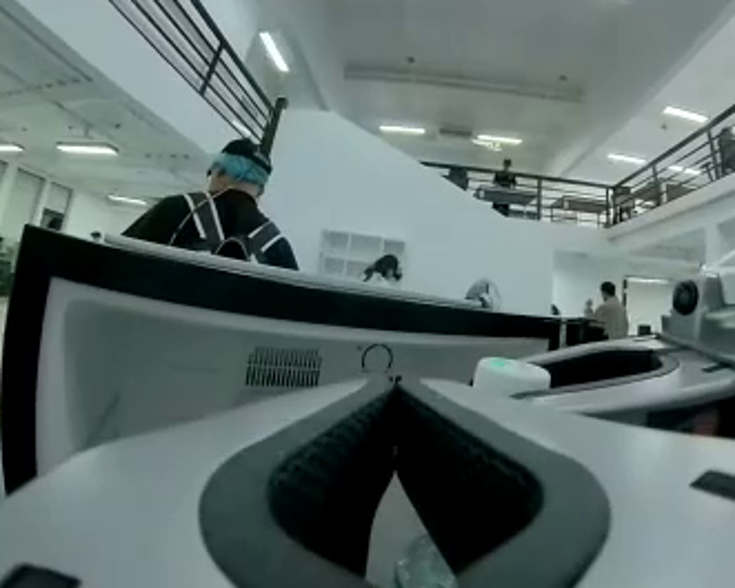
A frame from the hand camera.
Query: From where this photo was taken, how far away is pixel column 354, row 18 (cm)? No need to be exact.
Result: 420 cm.
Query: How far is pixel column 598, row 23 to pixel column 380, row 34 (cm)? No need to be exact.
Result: 352 cm.
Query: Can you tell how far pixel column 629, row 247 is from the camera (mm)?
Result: 4447 mm.
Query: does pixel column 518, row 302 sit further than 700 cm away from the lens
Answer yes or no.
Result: No.
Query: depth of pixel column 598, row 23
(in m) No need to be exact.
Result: 3.20 m.
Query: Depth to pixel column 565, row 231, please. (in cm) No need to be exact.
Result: 503 cm.
